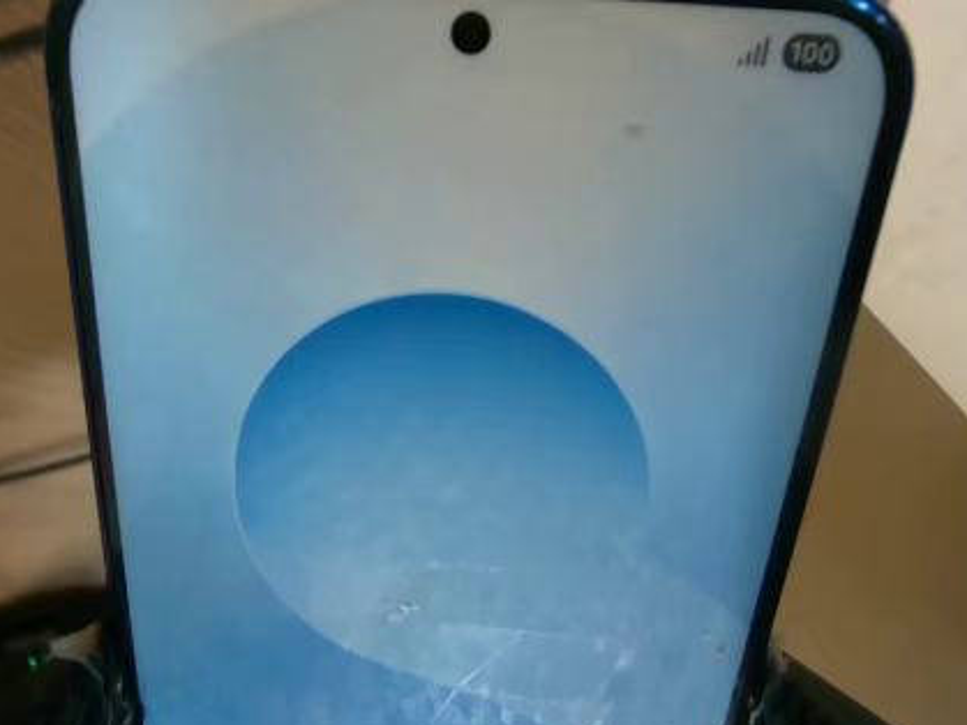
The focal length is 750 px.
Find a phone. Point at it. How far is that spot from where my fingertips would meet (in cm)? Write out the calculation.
Where the fingertips would meet: pixel (432, 681), depth ≈ 9.5 cm
Phone: pixel (471, 227), depth ≈ 7.1 cm
Ahead = object depth - fingertip depth = 7.1 - 9.5 = -2.4 cm
Right of the fingertips ≈ 0.4 cm
Down from the fingertips ≈ -5.2 cm
Total distance = sqrt(ahead^2 + right^2 + down^2) = sqrt((-2.4)^2 + 0.4^2 + (-5.2)^2) = 5.7 cm
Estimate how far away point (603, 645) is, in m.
0.087
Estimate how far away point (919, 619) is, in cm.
86.4
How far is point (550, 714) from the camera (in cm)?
9.1
